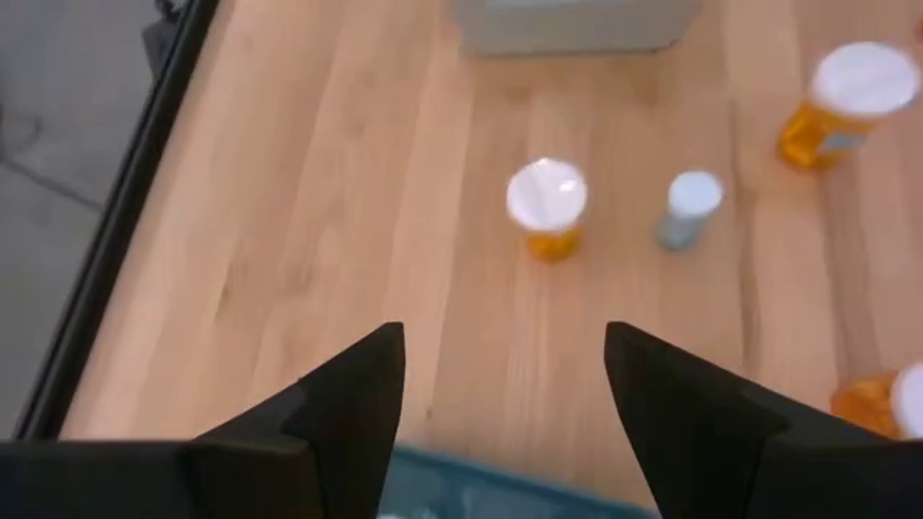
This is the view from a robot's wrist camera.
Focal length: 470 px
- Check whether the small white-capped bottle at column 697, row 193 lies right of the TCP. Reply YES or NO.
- YES
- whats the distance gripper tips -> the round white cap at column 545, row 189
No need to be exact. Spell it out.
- seventeen centimetres
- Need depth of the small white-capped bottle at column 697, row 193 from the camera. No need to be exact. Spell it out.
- twenty-five centimetres
